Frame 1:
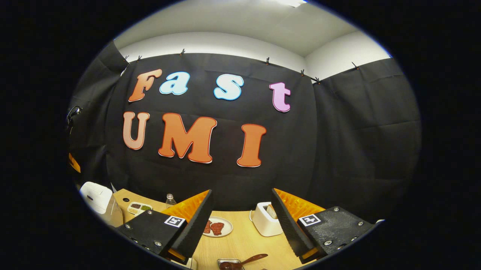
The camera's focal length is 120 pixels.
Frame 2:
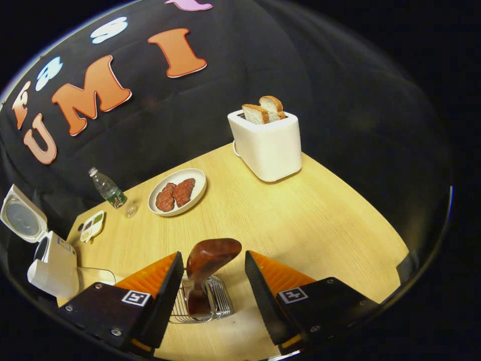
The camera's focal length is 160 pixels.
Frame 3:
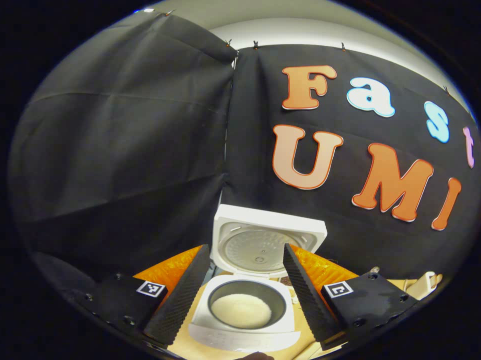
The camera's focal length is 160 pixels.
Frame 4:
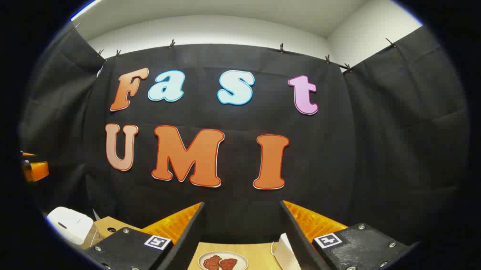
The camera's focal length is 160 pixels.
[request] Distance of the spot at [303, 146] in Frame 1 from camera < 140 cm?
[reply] yes
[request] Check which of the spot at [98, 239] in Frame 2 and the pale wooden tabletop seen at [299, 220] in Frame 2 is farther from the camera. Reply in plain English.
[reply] Looks like the spot at [98, 239] in Frame 2.
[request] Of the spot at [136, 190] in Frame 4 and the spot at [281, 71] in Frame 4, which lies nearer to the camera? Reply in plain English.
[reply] The spot at [136, 190] in Frame 4, it seems.
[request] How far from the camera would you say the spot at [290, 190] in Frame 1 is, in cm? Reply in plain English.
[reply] Roughly 80.8 cm.
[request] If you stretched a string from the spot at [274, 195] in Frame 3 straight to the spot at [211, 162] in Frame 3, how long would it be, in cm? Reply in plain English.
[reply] 41.0 cm
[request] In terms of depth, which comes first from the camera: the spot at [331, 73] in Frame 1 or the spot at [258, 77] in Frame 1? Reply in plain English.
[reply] I'd say the spot at [258, 77] in Frame 1.
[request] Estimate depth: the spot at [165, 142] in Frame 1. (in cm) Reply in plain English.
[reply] Depth: 66.5 cm.
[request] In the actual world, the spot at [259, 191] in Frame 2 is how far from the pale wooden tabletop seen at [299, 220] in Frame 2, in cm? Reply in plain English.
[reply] I get 13.5 cm.
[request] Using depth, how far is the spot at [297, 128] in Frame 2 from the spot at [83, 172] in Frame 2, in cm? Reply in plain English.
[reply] About 93.9 cm.
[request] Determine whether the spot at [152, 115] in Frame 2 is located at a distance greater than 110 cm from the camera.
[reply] no
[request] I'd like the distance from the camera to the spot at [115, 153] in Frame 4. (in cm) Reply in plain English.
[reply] About 70.8 cm from the camera.
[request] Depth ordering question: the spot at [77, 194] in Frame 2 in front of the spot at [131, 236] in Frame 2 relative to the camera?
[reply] no
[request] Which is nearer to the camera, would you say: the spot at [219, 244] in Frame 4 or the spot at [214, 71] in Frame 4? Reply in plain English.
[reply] The spot at [219, 244] in Frame 4 is closer.
